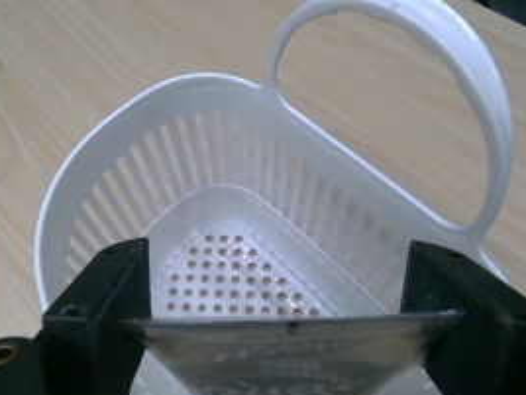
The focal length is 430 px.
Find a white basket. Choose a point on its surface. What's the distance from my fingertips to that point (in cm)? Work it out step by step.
Where the fingertips would meet: pixel (268, 260), depth ≈ 11.2 cm
White basket: pixel (279, 226), depth ≈ 22.6 cm
Ahead = object depth − fingertip depth = 22.6 − 11.2 = 11.4 cm
Right of the fingertips ≈ 1.5 cm
Down from the fingertips ≈ -1.1 cm
Distance = √(ahead² + right² + down²) = √(11.4² + 1.5² + (-1.1)²) = 11.6 cm
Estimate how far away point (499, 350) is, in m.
0.067
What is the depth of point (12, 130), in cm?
30.2
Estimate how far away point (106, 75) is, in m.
0.322
